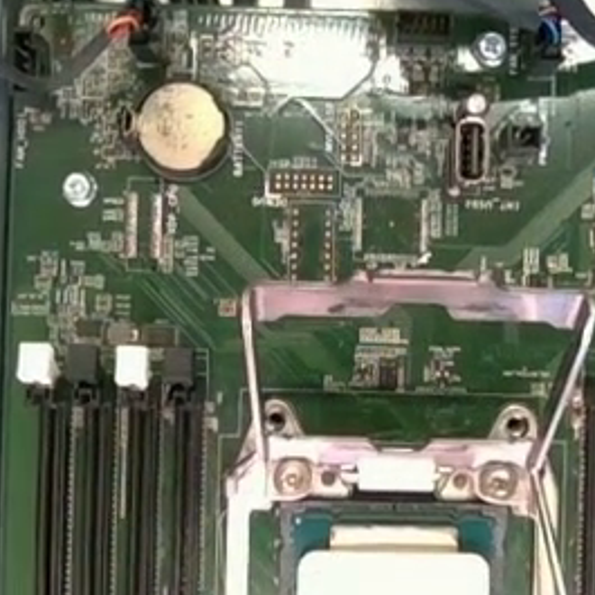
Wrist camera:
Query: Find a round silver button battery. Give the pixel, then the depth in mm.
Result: (178,124), 202 mm
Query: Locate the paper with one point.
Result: Not in view
